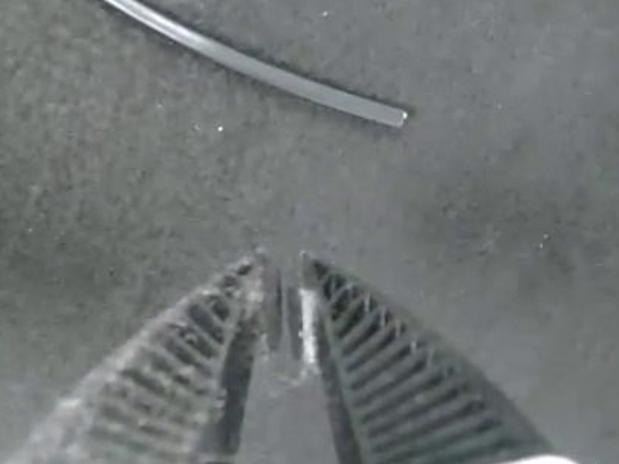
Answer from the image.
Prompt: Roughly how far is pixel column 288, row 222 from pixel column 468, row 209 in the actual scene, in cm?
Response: 5.0 cm.

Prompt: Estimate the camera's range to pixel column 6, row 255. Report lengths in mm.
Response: 179 mm.

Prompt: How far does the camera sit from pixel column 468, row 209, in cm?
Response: 18.9 cm.

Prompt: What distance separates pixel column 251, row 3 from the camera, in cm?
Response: 16.8 cm.

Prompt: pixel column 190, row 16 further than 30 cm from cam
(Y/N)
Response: N.

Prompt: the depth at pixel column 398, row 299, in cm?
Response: 19.4 cm.

